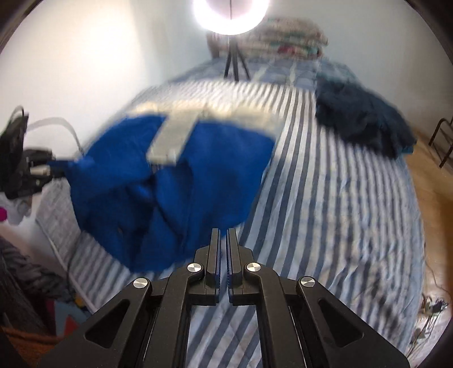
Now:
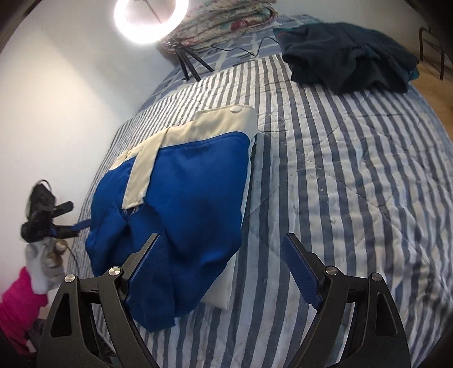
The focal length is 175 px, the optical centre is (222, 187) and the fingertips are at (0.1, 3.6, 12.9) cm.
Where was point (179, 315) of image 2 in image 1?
[178, 260]
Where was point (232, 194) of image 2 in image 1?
[254, 174]
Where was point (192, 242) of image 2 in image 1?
[216, 205]
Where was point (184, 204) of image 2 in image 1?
[215, 171]
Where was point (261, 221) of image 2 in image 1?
[268, 198]
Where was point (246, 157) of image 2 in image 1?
[269, 154]
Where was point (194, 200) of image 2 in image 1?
[226, 170]
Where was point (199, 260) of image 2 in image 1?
[215, 220]
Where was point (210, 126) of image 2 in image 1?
[248, 122]
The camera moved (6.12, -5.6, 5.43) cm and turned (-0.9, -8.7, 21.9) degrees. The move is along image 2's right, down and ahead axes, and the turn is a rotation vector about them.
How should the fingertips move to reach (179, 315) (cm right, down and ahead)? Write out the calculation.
Match in image 1: (178, 260)
Lens distortion: too large to triangulate
Depth ≈ 13.9 cm
Right of the camera ≈ -4.3 cm
Down from the camera ≈ 13.0 cm
From the fingertips = (right, down, depth) - fingertips = (-4.3, 13.0, 13.9) - (0.1, 3.6, 12.9) = (-4.4, 9.4, 1.0) cm
Between the fingers? no
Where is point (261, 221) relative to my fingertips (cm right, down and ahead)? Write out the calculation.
Match in image 1: (268, 198)
Lens distortion: small
With the camera's turn undone = (268, 198) rotated by (0.9, 8.7, -21.9) degrees = (297, 172)
Disparity in y = 172 - 221 = -49 px
Pixels from centre = 172 - 187 = -15 px
Depth = (focal length × move down - pixels from centre × move ahead) / disparity = (175 × (-5.6) - (-15) × 5.43) / (-49) = (-980 - (-81.45)) / (-49) = -898.55 / (-49) = 18.3 cm
Right of the camera = (x - centre x) × depth / focal length = (261 - 222) × 18.3 / 175 = 4.1 cm
Down from the camera = (y - centre y) × depth / focal length = (221 - 187) × 18.3 / 175 = 3.6 cm
From the fingertips = (right, down, depth) - fingertips = (4.1, 3.6, 18.3) - (0.1, 3.6, 12.9) = (4.0, 0.0, 5.4) cm
Between the fingers? no
